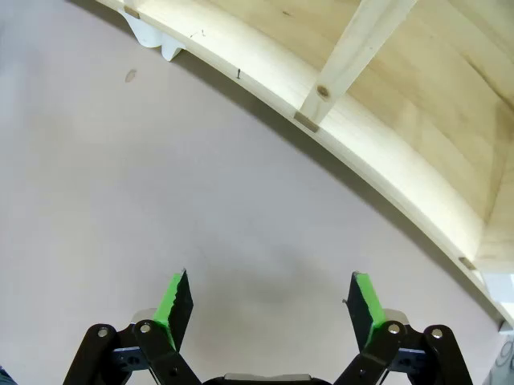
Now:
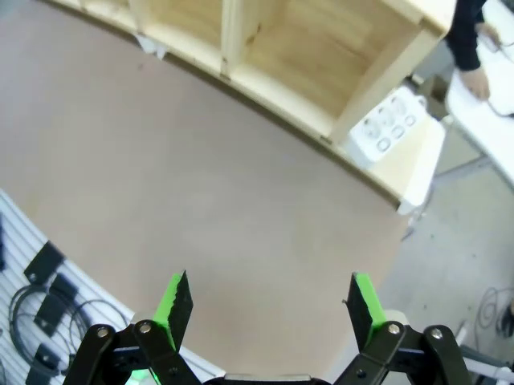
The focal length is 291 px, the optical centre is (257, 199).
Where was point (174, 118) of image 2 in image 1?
[190, 186]
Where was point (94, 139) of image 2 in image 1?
[46, 212]
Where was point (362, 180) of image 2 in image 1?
[474, 295]
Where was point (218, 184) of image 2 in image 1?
[271, 324]
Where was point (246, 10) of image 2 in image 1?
out of view
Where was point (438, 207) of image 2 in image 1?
hidden
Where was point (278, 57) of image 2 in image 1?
[402, 88]
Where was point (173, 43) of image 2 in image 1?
[194, 33]
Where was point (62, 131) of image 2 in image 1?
[1, 188]
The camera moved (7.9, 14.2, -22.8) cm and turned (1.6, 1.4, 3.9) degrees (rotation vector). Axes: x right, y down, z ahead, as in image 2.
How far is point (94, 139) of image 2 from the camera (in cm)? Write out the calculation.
Match in image 1: (46, 212)
Lens distortion: too large to triangulate
Depth: about 45.8 cm
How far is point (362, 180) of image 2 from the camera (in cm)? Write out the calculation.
Match in image 1: (474, 295)
Lens distortion: too large to triangulate
Depth: about 50.6 cm
